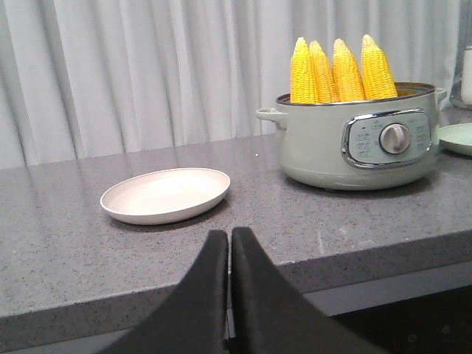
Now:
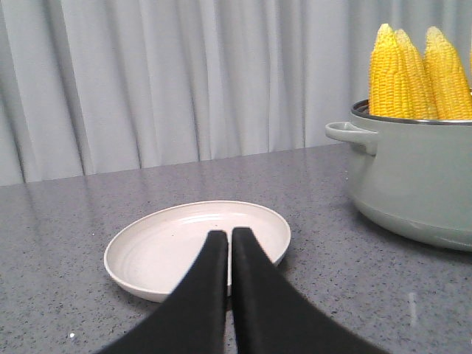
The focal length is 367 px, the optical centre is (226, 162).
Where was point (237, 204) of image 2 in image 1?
[197, 170]
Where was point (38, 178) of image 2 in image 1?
[38, 162]
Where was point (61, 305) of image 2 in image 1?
[71, 232]
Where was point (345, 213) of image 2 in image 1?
[276, 175]
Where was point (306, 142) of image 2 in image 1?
[262, 130]
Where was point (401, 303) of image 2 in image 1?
[292, 217]
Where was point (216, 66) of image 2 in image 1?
[186, 67]
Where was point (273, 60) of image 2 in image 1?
[233, 63]
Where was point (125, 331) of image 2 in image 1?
[116, 240]
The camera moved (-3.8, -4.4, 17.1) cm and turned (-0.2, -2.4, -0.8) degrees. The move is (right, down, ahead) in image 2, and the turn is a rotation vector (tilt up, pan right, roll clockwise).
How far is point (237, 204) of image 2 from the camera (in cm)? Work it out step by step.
In image 1: (197, 170)
Lens distortion: small
With the camera's turn undone = (197, 170) rotated by (0.2, 2.4, 0.8) degrees = (212, 168)
Parallax in y = 168 − 204 = -36 px
Pixels from centre = 168 − 162 = 6 px
Depth = (focal length × move down − pixels from centre × move ahead) ÷ parallax = (367 × (-4.4) − 6 × 17.1) ÷ (-36) = (-1614.8 − 102.6) ÷ (-36) = -1717.4 ÷ (-36) = 47.7 cm
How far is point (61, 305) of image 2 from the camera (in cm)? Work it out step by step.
In image 1: (71, 232)
Lens distortion: small
With the camera's turn undone = (71, 232) rotated by (0.2, 2.4, 0.8) degrees = (88, 227)
Parallax in y = 227 − 305 = -78 px
Pixels from centre = 227 − 162 = 65 px
Depth = (focal length × move down − pixels from centre × move ahead) ÷ parallax = (367 × (-4.4) − 65 × 17.1) ÷ (-78) = (-1614.8 − 1111.5) ÷ (-78) = -2726.3 ÷ (-78) = 35.0 cm
